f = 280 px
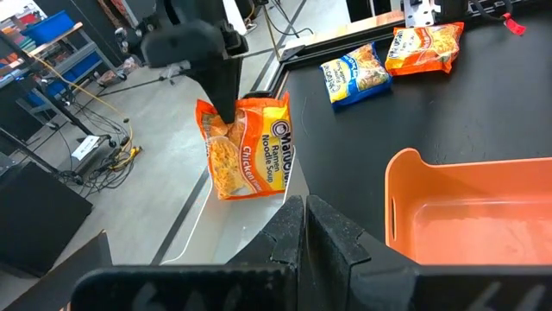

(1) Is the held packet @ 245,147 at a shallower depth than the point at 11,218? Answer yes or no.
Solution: Yes.
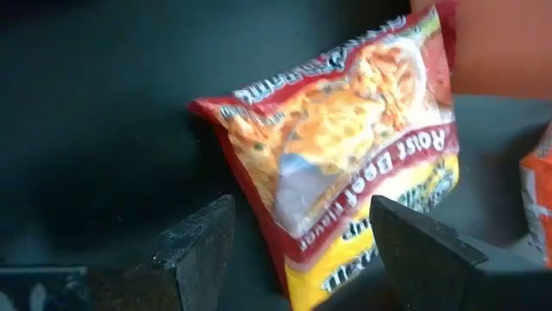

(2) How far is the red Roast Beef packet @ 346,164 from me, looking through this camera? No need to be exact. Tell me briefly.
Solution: About 0.1 metres.
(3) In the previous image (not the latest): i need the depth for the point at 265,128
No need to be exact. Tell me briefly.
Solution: 0.3 metres.
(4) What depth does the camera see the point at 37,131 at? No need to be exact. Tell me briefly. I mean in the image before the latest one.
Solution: Around 3.8 metres.
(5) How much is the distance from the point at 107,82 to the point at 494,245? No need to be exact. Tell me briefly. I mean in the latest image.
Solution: Close to 0.3 metres.
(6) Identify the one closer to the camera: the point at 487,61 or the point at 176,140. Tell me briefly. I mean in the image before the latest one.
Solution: Should be the point at 487,61.
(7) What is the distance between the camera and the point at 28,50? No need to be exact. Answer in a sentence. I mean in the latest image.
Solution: It's roughly 0.1 metres from the lens.
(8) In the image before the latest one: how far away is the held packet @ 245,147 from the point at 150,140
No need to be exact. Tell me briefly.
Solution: Best guess: 2.8 metres.
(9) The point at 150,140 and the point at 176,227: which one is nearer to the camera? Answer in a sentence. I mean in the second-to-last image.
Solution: The point at 176,227 is the nearer one.
